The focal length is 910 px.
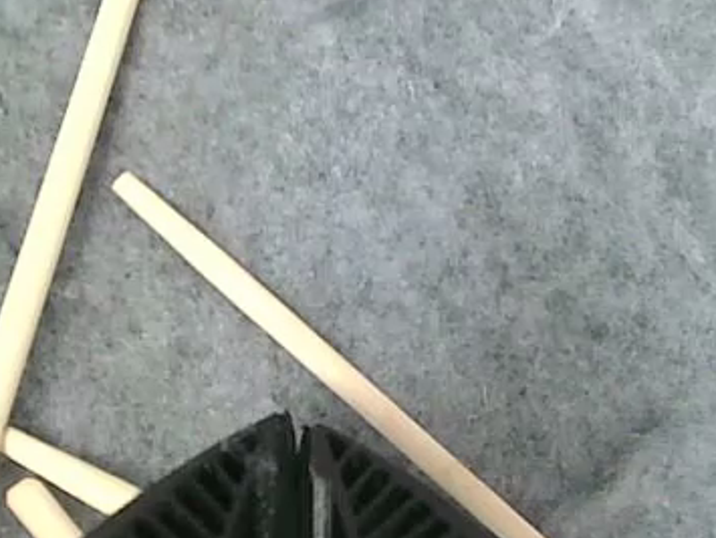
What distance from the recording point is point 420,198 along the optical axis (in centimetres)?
17.7

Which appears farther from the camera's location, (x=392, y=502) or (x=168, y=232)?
(x=168, y=232)

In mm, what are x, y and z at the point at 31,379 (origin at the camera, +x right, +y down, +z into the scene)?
(-52, 18, 144)

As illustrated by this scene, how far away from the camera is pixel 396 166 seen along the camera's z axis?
0.176 m

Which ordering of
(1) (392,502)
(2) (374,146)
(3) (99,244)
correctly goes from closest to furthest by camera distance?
(1) (392,502)
(3) (99,244)
(2) (374,146)

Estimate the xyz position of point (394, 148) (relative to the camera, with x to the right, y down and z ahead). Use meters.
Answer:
(0.007, -0.023, 0.177)

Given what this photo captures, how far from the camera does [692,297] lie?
0.631 feet

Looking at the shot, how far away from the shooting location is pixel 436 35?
0.186 metres

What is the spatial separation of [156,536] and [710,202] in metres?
0.146

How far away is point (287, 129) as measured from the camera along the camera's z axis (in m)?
0.170

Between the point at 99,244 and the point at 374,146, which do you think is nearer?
the point at 99,244

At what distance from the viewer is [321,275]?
0.545ft

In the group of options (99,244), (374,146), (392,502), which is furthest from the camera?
(374,146)

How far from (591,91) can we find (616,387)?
0.208 feet

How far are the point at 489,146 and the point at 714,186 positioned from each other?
2.17 inches

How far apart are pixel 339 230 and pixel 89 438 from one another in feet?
0.189

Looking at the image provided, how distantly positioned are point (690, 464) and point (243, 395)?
0.093 m

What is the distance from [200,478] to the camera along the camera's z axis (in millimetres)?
115

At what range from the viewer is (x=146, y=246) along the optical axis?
0.156m

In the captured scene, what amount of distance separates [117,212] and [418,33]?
7.1 cm

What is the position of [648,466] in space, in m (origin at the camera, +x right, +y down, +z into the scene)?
(0.058, 0.039, 0.179)

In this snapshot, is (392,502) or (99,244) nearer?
(392,502)

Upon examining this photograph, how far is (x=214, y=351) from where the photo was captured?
156mm
